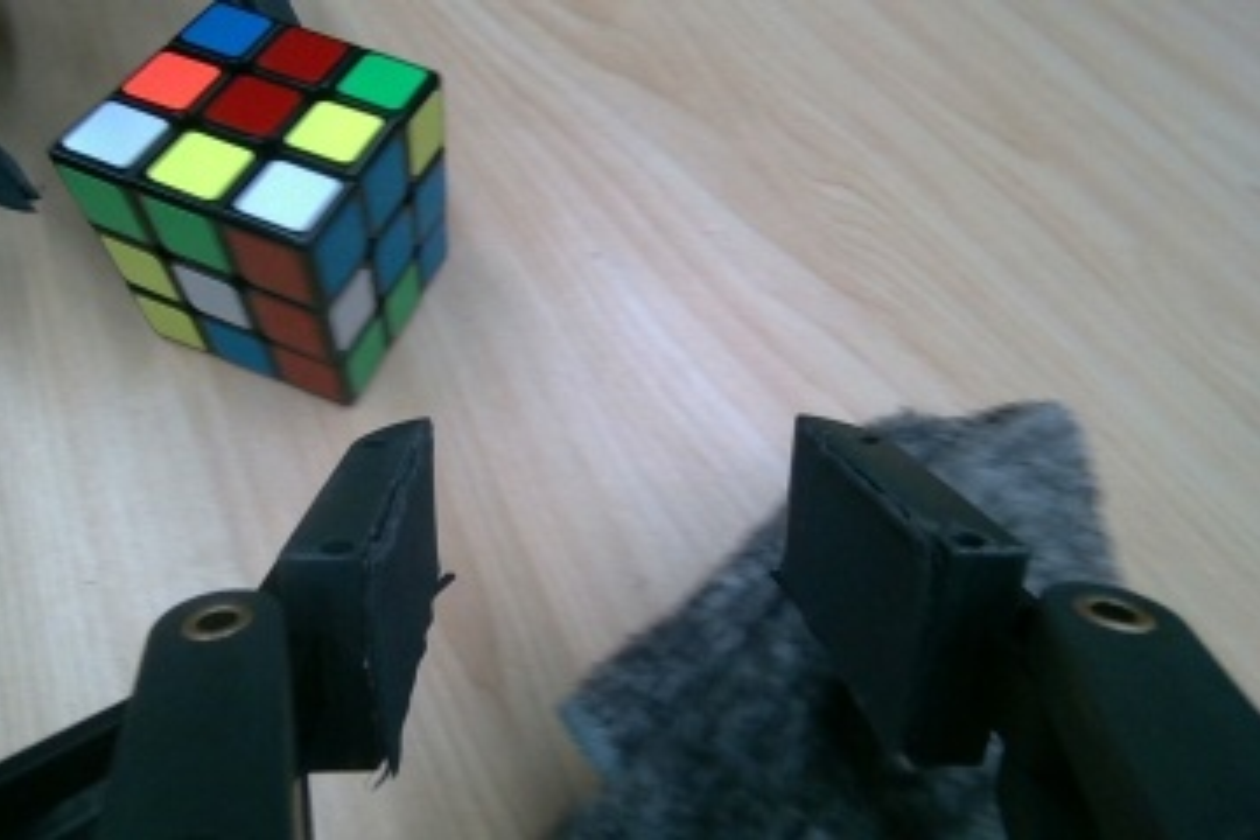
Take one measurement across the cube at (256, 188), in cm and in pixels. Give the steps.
Actual span ≈ 8.1 cm
Edge pixels: (79, 123), (441, 256)
Span in pixels = sqrt((441 - 79)^2 + (256 - 123)^2) = 386 px
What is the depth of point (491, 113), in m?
0.241
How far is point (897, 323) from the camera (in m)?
0.211
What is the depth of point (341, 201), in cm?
14.1
